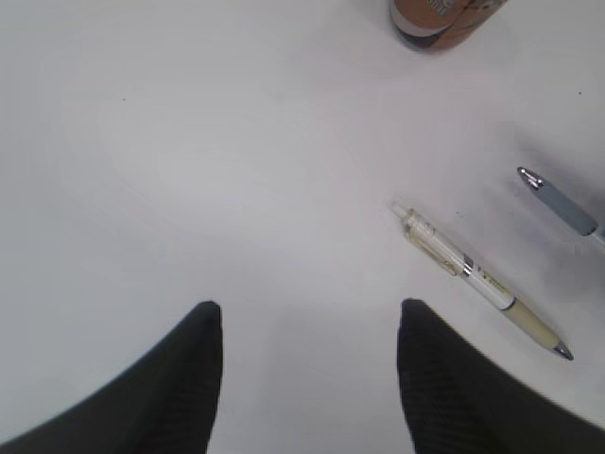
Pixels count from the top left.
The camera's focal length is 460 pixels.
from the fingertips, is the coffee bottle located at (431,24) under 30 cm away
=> Yes.
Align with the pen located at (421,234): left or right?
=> Pretty sure it's right.
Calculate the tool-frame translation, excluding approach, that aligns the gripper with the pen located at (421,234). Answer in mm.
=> Move 68 mm to the right and 41 mm down.
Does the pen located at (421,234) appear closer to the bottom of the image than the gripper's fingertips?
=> No.
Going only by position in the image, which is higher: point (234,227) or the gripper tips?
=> Point (234,227) is higher in the image.
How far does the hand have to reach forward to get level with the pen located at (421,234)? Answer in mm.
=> It's 158 mm.
